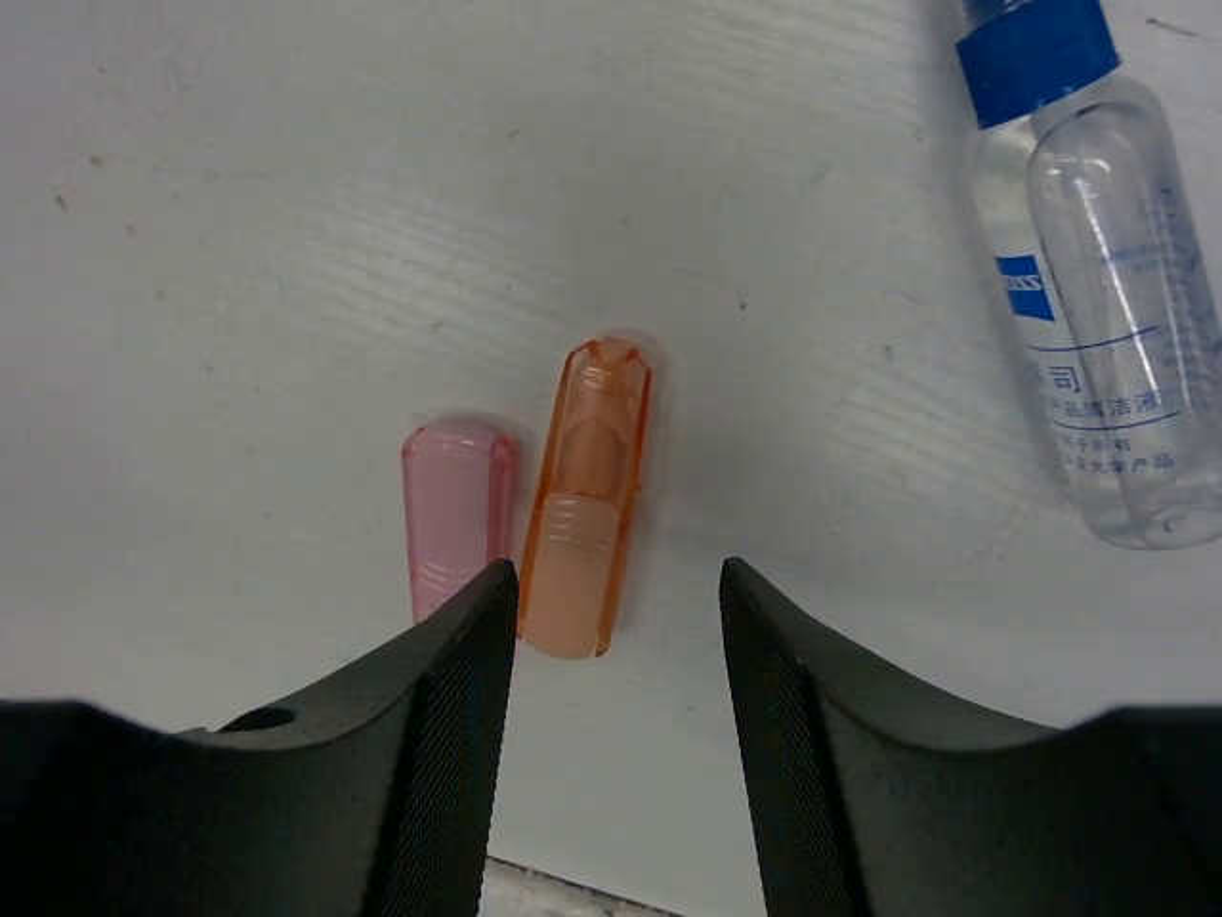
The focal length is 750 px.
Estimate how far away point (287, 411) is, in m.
0.194
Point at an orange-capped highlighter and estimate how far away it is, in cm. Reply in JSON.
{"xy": [575, 558], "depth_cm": 18.8}
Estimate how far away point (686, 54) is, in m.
0.151
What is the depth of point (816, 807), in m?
0.078
